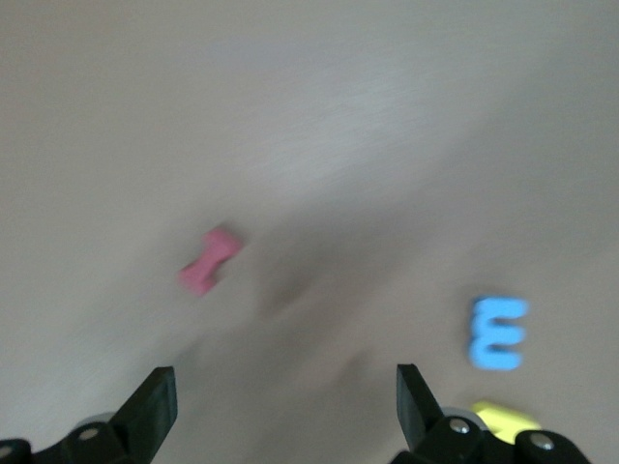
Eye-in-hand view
Figure out if the end effector must move up or down in its own image frame to point at the yellow letter seen at [505, 420]. Answer in a sentence. Answer: Camera frame says down.
The red letter seen at [209, 260] within 200 mm of the fingers' ends? Reply YES or NO. Answer: YES
What's the sideways correction so the jaws line up with the yellow letter seen at [505, 420] (mm)? Roughly is fine. Tell me briefly. Answer: 115 mm right, roughly.
I need the approach-axis distance from the fingertips to the yellow letter seen at [505, 420]. Answer in mm. Roughly is fine. Tell me briefly. Answer: 28 mm in the pointing direction.
